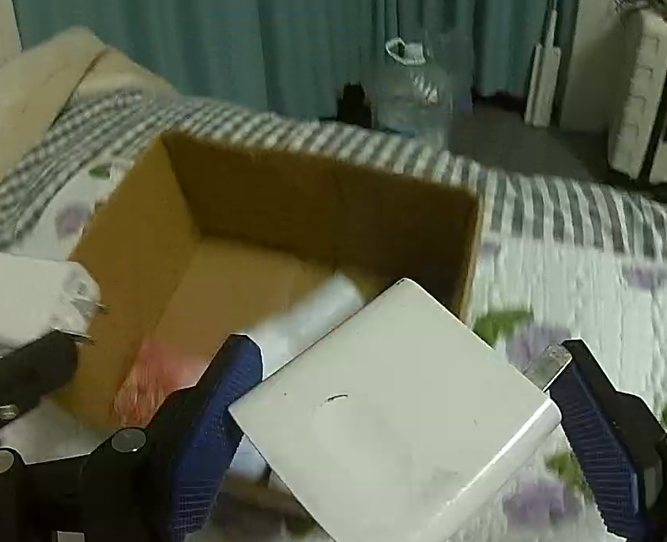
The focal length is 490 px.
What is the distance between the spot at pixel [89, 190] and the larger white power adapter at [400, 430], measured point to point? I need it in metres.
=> 0.461 metres
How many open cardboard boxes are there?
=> There is one open cardboard box.
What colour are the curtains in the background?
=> The curtains are teal green.
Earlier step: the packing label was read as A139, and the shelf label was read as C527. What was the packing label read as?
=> A139
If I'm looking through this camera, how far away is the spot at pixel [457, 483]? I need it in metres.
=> 0.081 metres
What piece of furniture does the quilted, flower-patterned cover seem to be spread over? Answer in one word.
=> Bed
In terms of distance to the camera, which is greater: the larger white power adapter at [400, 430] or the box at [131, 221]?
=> the box
